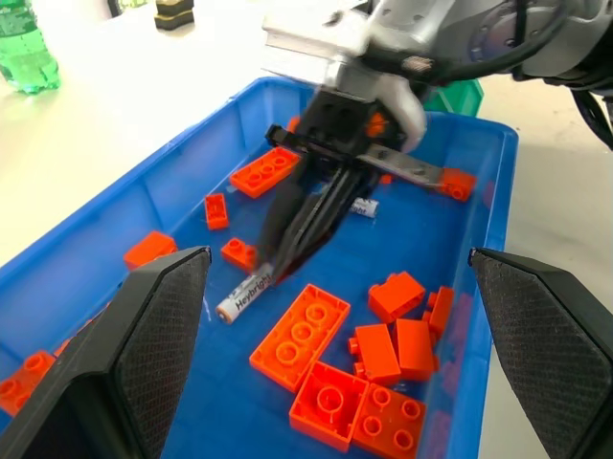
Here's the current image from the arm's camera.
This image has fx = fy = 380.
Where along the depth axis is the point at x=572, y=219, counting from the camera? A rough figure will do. Looks like 30 cm.
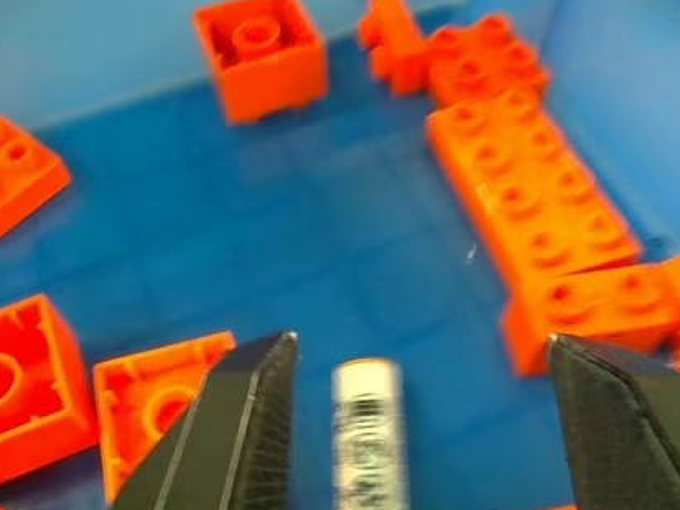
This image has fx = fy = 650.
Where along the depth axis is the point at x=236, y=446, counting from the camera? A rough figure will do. Looks like 7 cm.
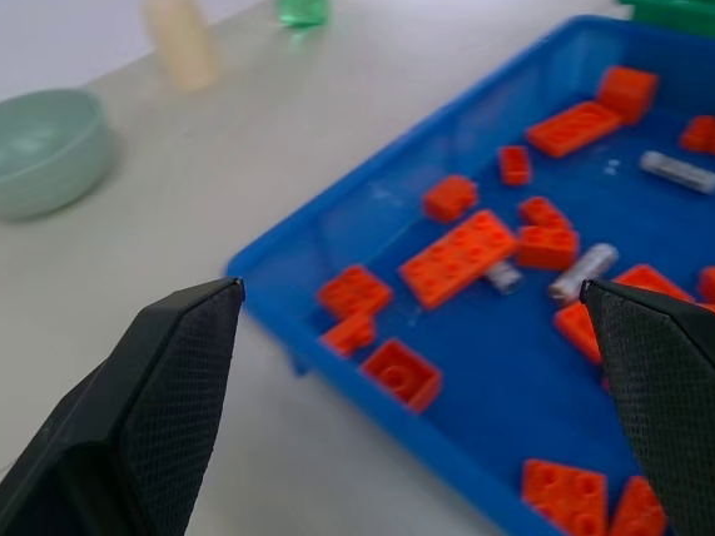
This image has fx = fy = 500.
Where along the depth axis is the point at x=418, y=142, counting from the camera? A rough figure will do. Looks like 28 cm.
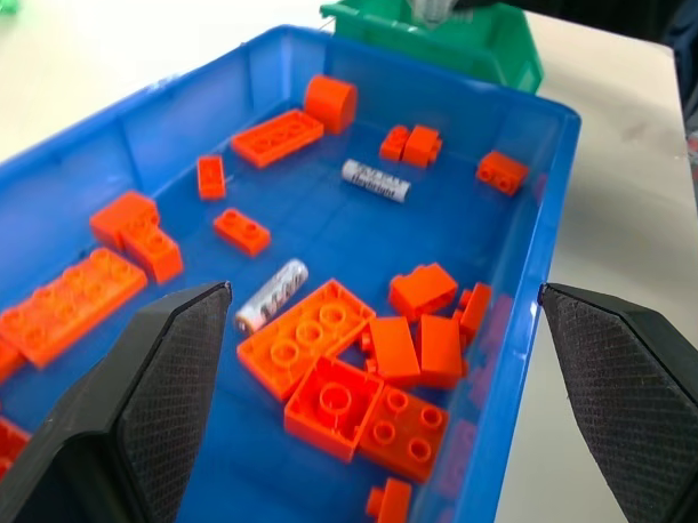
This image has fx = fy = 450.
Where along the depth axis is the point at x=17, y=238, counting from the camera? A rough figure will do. Looks like 19 cm.
